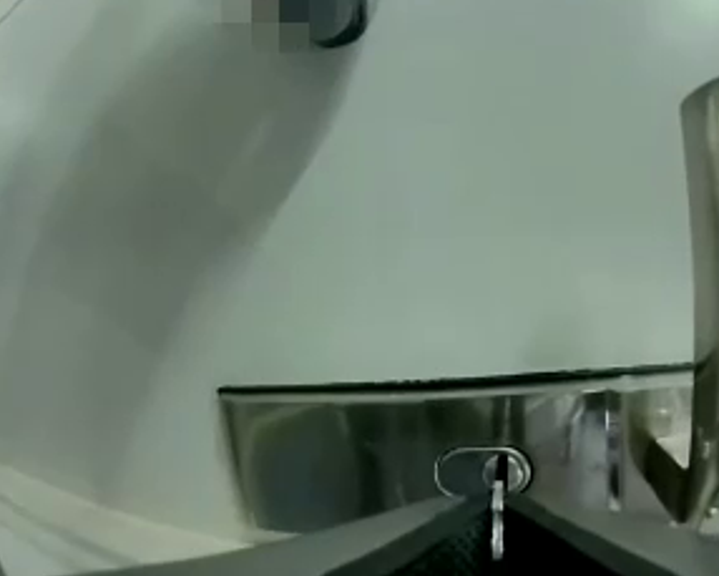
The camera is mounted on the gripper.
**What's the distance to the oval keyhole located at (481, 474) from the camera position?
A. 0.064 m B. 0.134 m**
B.

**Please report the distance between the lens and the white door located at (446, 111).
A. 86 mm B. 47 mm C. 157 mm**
C.

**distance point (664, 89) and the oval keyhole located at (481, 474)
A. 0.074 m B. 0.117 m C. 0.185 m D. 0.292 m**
C.

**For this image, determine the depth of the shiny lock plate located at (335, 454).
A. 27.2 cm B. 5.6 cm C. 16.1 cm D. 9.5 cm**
C.

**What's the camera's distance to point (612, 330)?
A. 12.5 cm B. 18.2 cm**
A.

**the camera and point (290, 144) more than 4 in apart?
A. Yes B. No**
A.

